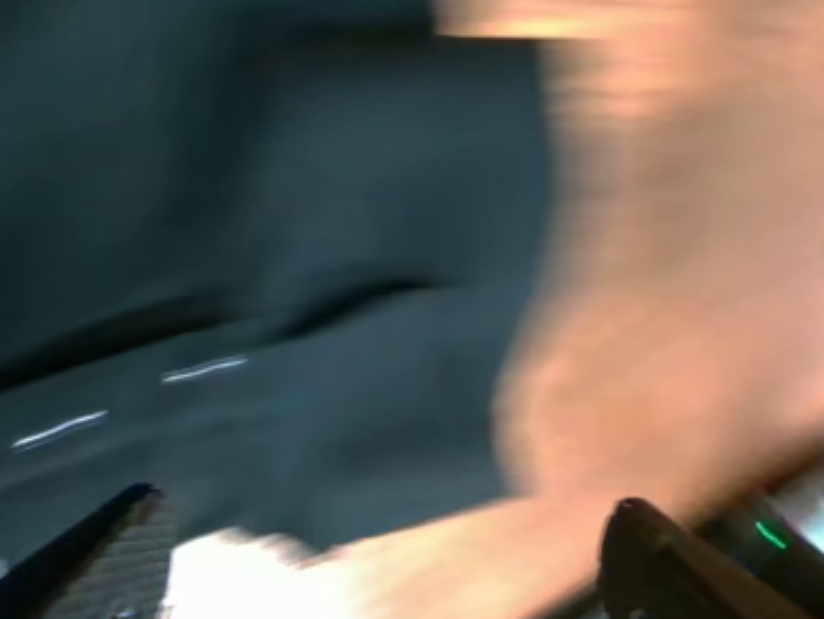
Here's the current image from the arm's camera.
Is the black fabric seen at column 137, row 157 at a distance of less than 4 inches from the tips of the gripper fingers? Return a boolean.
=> False
